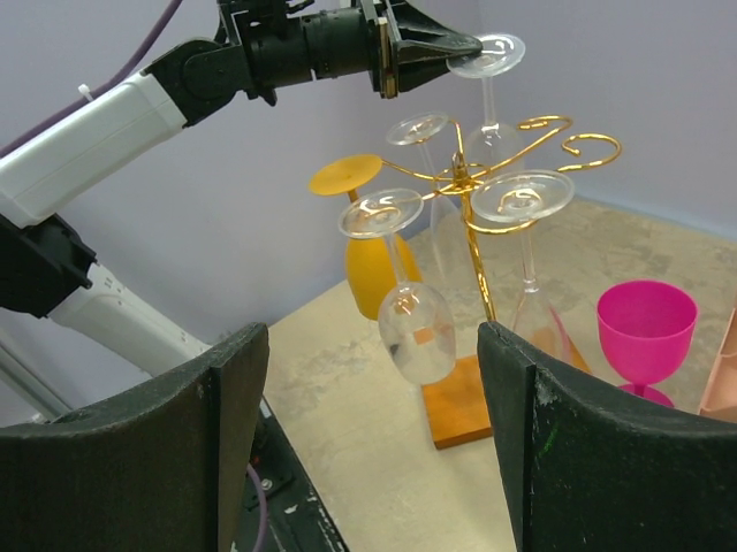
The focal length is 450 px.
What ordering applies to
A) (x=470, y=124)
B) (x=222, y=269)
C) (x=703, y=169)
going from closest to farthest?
(x=703, y=169), (x=222, y=269), (x=470, y=124)

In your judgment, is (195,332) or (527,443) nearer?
(527,443)

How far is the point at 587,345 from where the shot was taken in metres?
0.617

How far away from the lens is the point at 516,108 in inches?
37.79

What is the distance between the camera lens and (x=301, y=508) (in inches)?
21.88

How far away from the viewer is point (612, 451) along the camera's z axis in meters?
0.065

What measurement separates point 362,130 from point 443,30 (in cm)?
47.8

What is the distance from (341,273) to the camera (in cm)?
97.2

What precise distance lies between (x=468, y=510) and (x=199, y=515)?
18.67 inches

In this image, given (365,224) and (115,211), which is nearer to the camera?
(365,224)

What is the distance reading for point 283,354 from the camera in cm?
80.4

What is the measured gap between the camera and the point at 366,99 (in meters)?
0.855

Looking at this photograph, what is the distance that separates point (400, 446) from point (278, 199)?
49.7 cm

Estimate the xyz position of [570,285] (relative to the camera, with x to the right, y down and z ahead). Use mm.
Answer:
(309, 6, 716)

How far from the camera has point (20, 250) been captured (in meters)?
0.389

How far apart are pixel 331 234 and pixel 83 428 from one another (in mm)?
871

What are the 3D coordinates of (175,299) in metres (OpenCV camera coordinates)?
(-0.365, 0.031, 0.820)

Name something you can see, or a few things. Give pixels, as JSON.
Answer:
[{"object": "wine glass", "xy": [488, 104]}]
